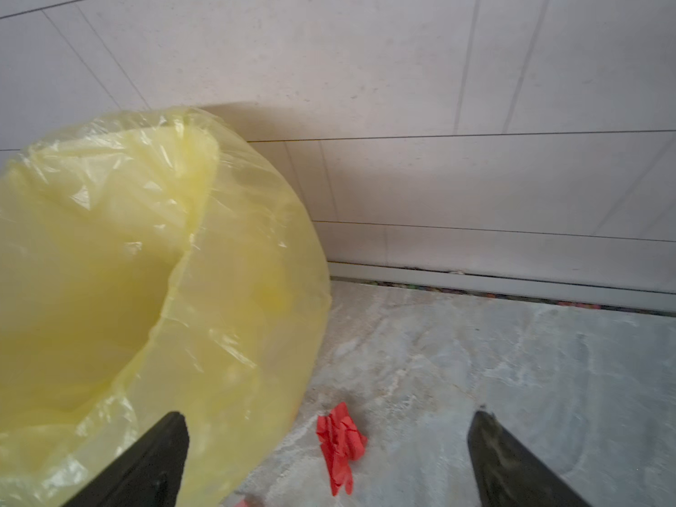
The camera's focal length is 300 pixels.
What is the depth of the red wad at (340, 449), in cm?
32.0
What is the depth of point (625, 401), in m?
0.301
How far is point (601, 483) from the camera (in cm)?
27.7
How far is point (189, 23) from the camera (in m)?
0.234
